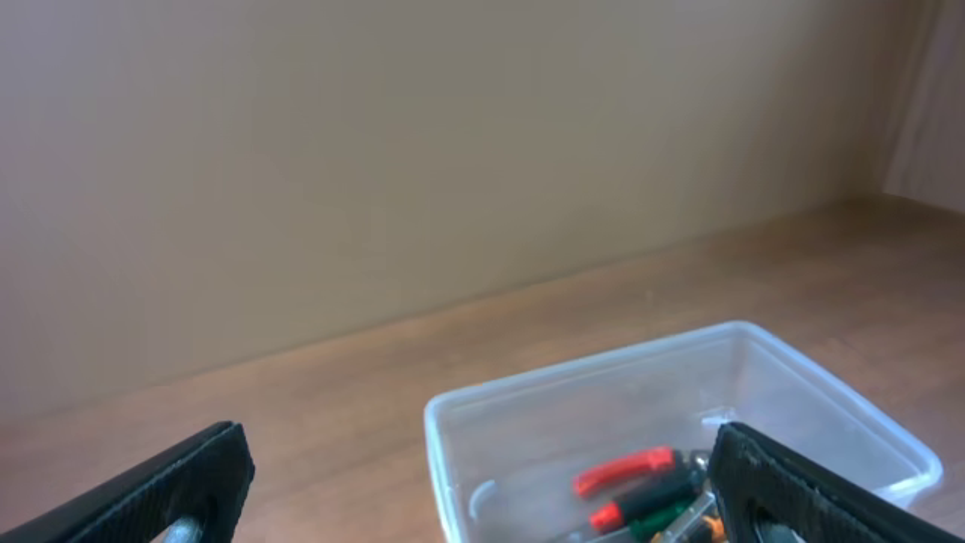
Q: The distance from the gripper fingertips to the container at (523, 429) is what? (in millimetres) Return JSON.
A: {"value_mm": 351}
